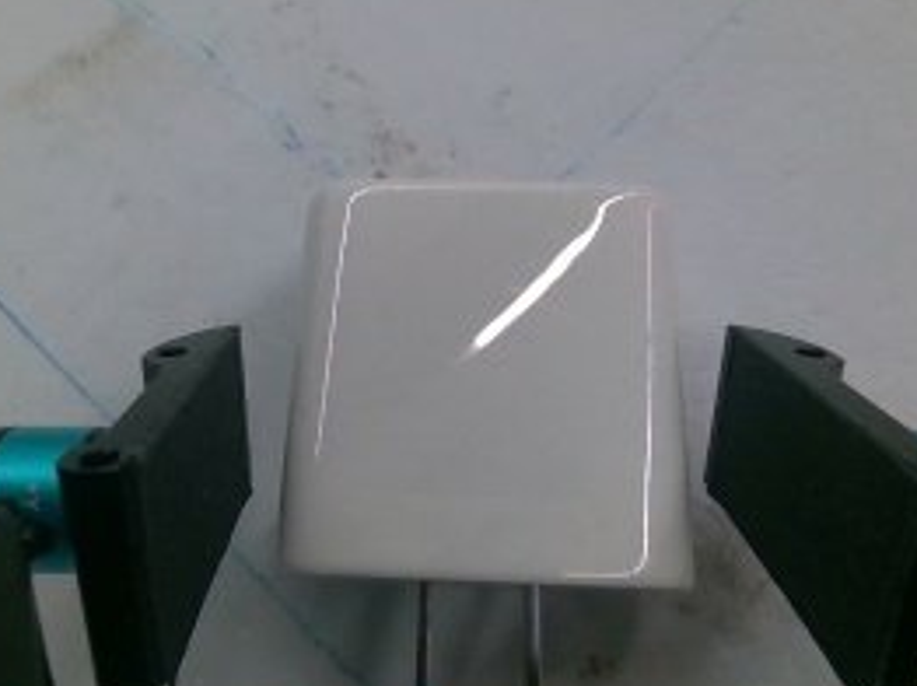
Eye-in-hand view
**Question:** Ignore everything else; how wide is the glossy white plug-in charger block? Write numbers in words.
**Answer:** four centimetres

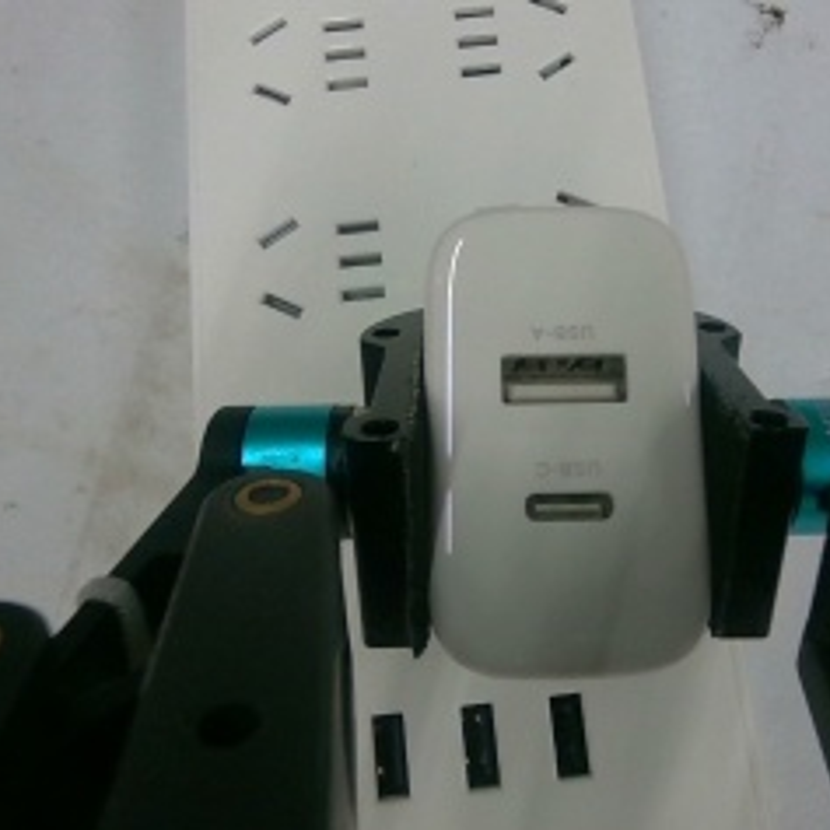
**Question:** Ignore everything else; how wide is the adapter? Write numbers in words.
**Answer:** three centimetres

